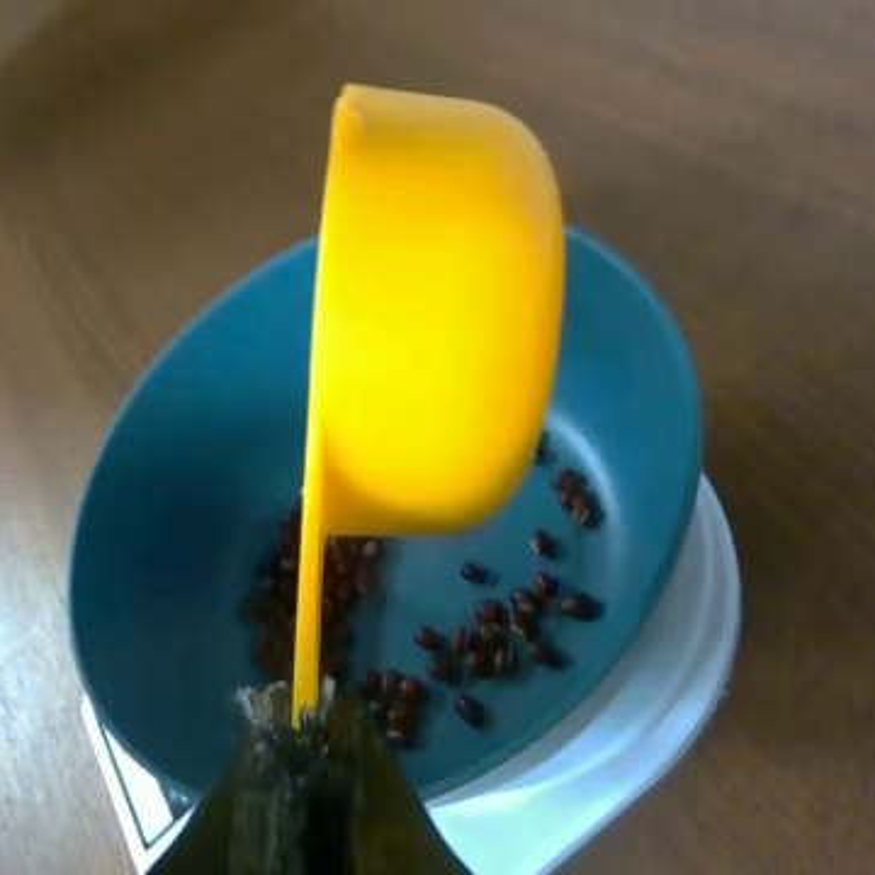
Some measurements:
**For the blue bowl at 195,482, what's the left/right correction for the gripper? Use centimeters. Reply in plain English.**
The side offset from the fingertips to the blue bowl at 195,482 works out to 4.3 centimeters to the left.

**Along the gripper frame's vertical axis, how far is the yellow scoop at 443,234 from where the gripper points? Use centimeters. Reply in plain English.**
The TCP, moving up or down in the gripper's frame to center on the yellow scoop at 443,234, needs to go 5.3 centimeters up.

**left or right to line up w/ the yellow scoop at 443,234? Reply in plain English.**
From the hand's current position, the yellow scoop at 443,234 is to the right.

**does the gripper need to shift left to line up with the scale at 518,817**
no

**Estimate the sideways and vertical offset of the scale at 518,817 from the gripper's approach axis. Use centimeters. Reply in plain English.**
The alignment correction needed for the scale at 518,817 in gripper coordinates is 5.2 centimeters to the right and 10.7 centimeters down.

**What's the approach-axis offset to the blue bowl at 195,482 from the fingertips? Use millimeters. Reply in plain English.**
Projected onto the approach axis, the distance from the fingertips to the blue bowl at 195,482 comes to 160 millimeters.

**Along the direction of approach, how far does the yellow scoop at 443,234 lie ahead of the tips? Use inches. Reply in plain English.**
The axial distance from the jaws to the yellow scoop at 443,234 is 1.1 inches.

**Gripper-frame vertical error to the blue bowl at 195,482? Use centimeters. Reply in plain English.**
The up/down move of the end effector in its own frame that lines it up with the blue bowl at 195,482 is 5.2 centimeters down.

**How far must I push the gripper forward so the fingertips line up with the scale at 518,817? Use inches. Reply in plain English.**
Along the gripper's pointing direction, the scale at 518,817 lies ahead of the fingertips by 3.0 inches.

